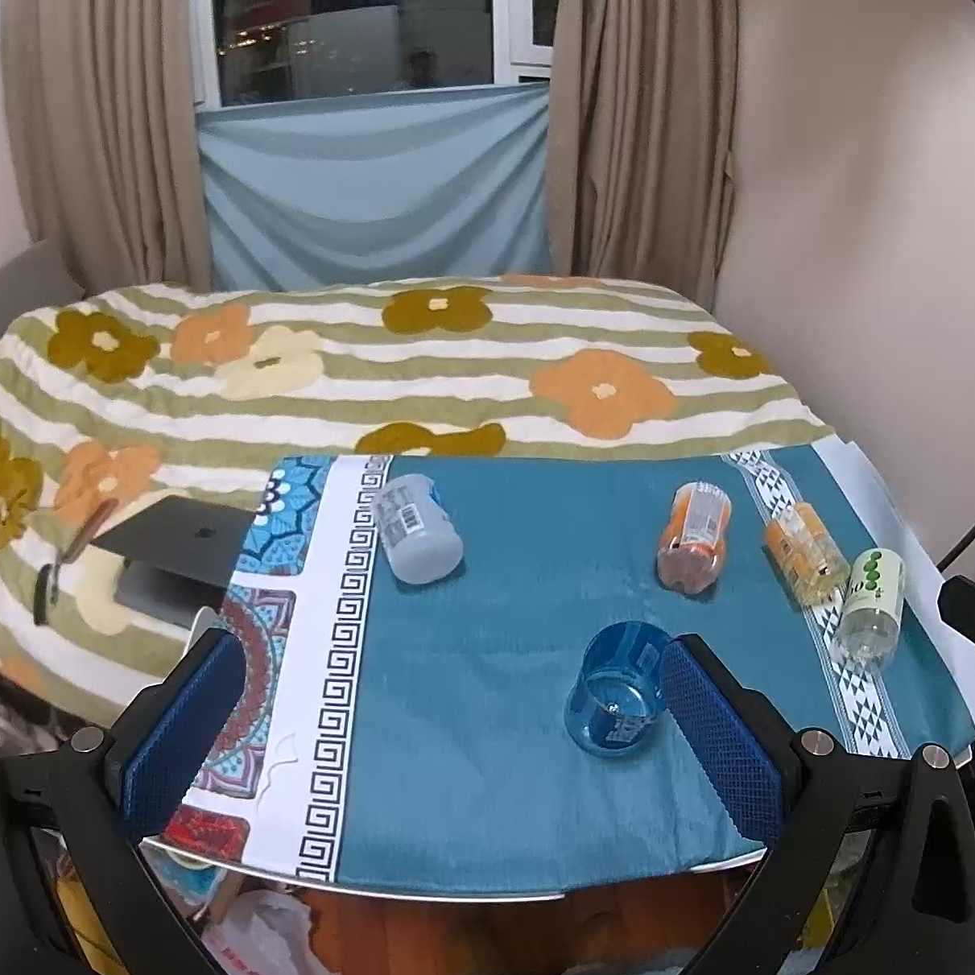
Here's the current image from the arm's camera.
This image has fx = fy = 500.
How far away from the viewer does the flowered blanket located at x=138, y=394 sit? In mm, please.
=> Approx. 934 millimetres.
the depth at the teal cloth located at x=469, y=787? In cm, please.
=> Approx. 29.0 centimetres.
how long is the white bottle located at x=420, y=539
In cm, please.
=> Approx. 8.9 centimetres.
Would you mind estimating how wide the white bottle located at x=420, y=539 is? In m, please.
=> Approx. 0.056 metres.
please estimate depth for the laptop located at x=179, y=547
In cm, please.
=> Approx. 58.5 centimetres.
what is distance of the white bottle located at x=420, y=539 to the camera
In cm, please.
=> Approx. 37.5 centimetres.
